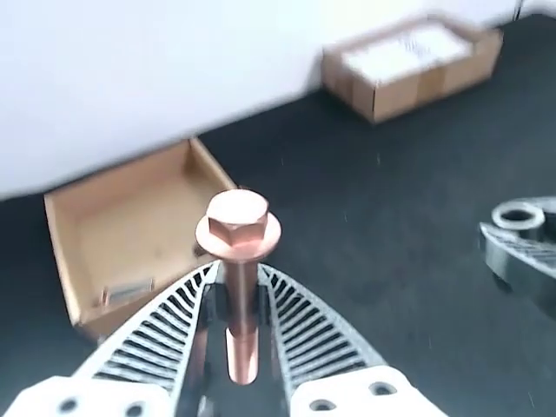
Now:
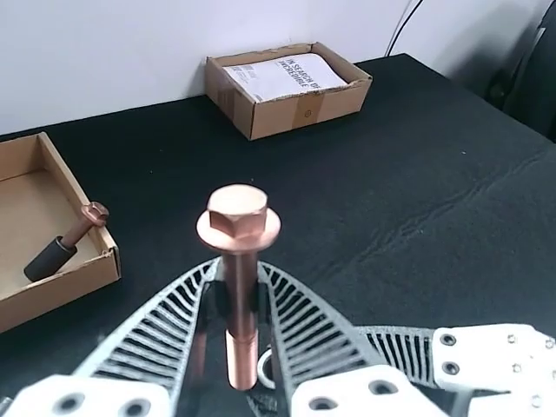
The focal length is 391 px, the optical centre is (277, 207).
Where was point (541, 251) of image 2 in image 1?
out of view
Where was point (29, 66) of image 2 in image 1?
[175, 82]
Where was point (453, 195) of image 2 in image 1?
out of view
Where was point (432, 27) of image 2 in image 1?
out of view
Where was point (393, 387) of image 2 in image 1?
on the gripper
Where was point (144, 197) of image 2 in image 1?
[278, 187]
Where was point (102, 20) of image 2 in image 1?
[230, 31]
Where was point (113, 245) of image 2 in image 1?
hidden
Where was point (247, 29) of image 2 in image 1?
[360, 12]
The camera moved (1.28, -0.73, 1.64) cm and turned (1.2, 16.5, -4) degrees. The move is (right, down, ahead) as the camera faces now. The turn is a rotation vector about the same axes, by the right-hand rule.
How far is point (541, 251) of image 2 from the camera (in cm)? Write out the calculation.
Match in image 1: out of view, so can't triangulate
Depth ≈ 40.9 cm
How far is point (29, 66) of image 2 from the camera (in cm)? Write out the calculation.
Match in image 1: (175, 82)
Lens distortion: small
Without the rotation = (175, 82) rotated by (-1.2, -16.5, 4) degrees = (53, 64)
Disparity in x = 53 - 29 = 24 px
Pixels from centre = 53 - 277 = -224 px
Depth = (focal length × move right - pixels from centre × move ahead) / disparity = (391 × 1.28 - (-224) × 1.64) / 24 = (500.48 - (-367.36)) / 24 = 867.84 / 24 = 36.2 cm
